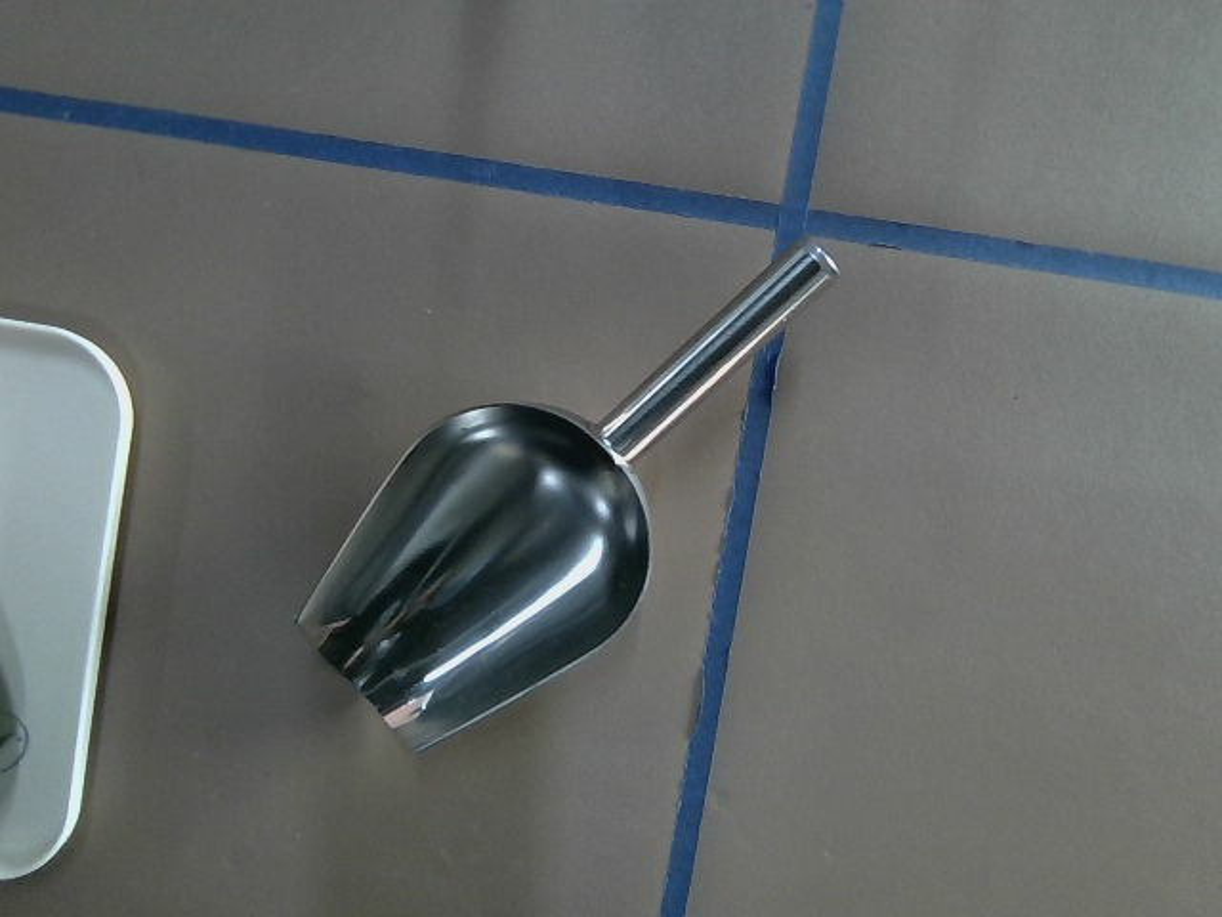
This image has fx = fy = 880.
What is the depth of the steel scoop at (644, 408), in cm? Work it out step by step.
Actual size: about 23.2 cm
Edges: (362, 691), (810, 242)
Size in the image = sqrt((810 - 362)^2 + (691 - 242)^2) = 634 px
Distance = focal length * actual size / size in the image = 880 * 23.2 / 634 = 32.2 cm
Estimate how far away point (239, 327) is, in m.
0.349
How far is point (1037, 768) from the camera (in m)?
0.345
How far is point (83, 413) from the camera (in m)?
0.349
